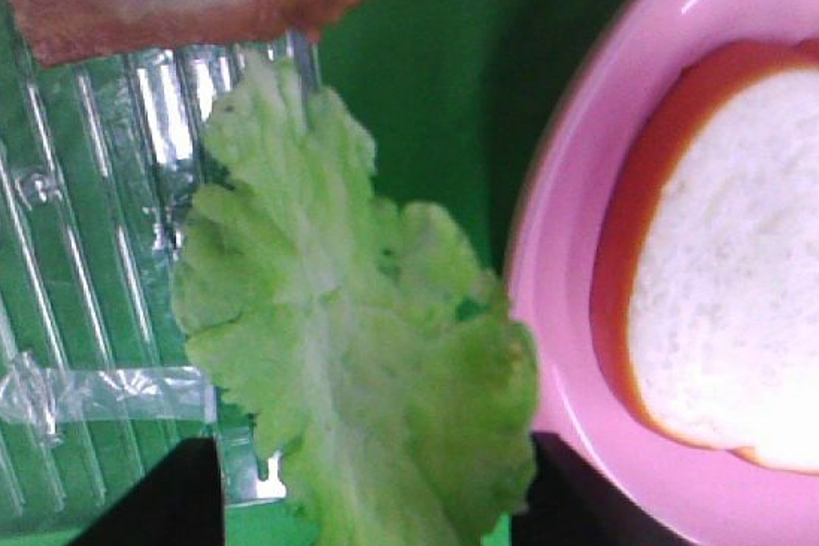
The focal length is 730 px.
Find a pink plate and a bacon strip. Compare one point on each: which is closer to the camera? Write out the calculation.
Pink plate: pixel (773, 524), depth: about 20.9 cm
Bacon strip: pixel (76, 14), depth: about 15.3 cm
Depths: 15.3 < 20.9
Answer: bacon strip
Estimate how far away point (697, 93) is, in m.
0.156
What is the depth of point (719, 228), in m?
0.158
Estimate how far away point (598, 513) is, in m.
0.090
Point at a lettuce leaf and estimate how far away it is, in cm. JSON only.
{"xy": [342, 311], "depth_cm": 11.7}
